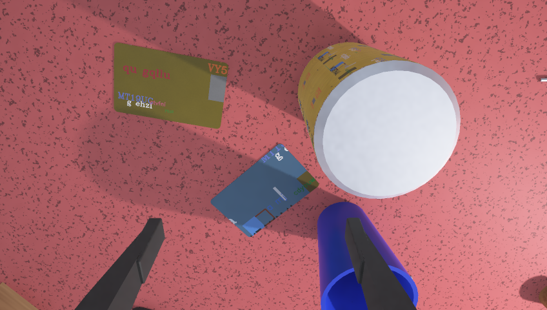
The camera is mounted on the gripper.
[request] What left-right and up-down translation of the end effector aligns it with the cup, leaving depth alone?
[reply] Right: 5.6 cm / down: 5.5 cm.
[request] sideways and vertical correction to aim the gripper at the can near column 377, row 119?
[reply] Right: 6.0 cm / up: 5.5 cm.
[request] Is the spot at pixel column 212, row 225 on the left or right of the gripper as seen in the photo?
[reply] Left.
